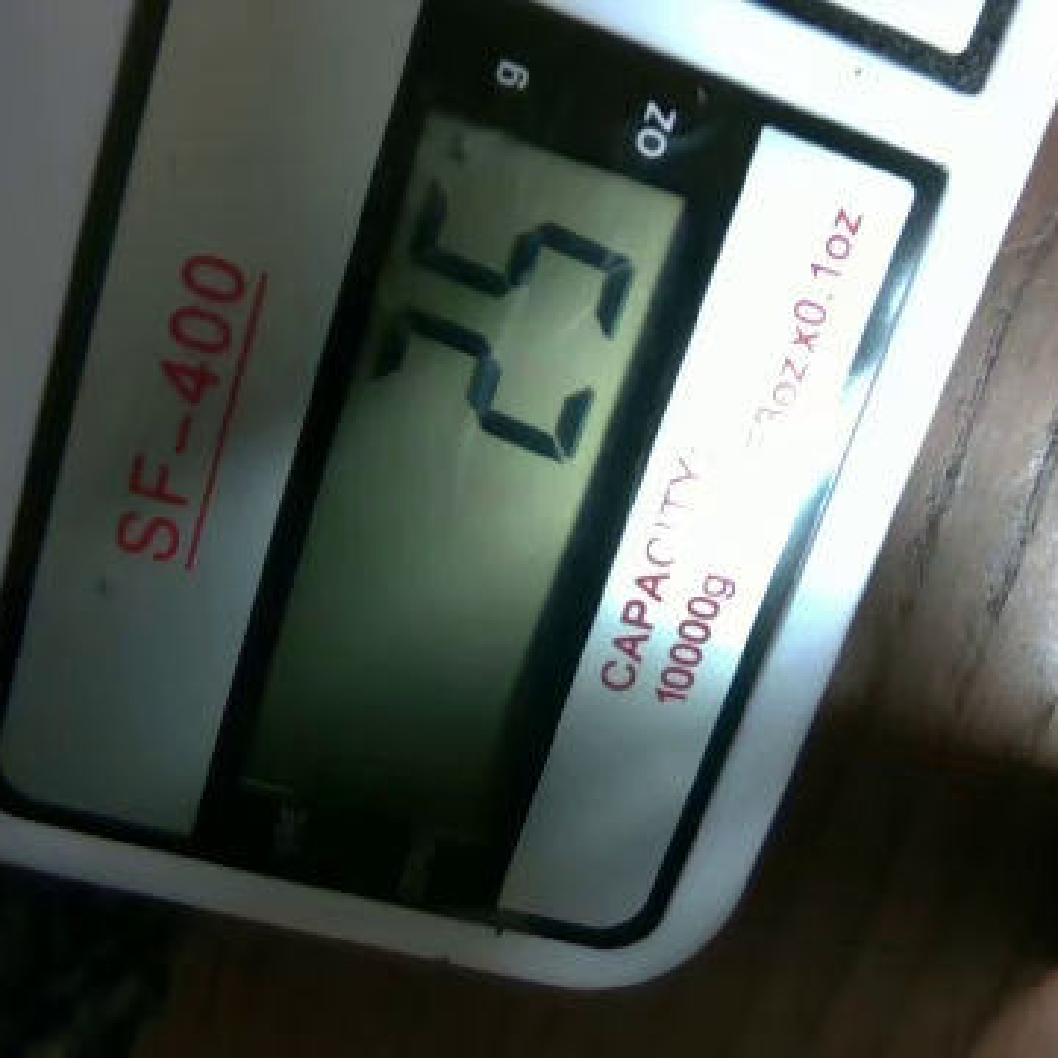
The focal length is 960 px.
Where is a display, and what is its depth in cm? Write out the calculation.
Pixel: (527, 245)
Edges: (355, 811), (557, 156)
Size in the image = √((557 - 355)² + (811 - 156)²) = 685 px
Real size ≈ 5.3 cm
Depth = focal length · real size / size in the image = 960 · 5.3 / 685 = 7.4 cm
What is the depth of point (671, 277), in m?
0.07
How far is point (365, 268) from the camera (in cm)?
6.9
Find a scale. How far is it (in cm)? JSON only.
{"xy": [324, 357], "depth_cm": 7.0}
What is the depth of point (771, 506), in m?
0.08
